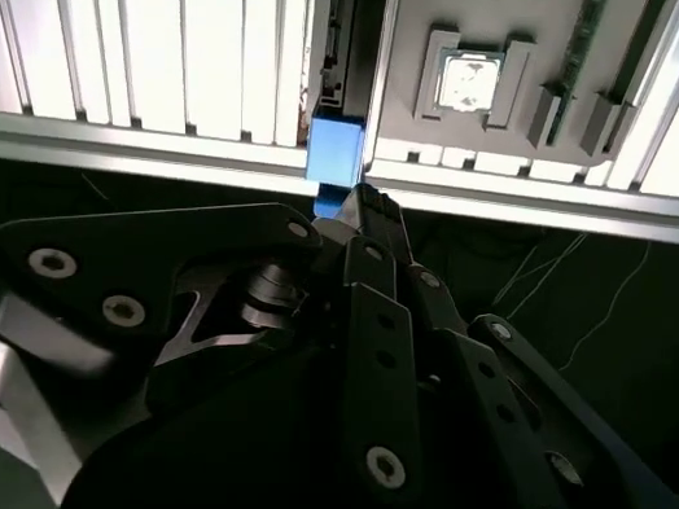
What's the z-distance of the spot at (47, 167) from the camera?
Roughly 131 cm
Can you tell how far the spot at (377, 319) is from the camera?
Roughly 10 cm
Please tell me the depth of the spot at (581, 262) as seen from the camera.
Roughly 140 cm
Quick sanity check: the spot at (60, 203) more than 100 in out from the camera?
No
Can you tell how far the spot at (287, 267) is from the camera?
Roughly 11 cm
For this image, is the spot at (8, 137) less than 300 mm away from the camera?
No
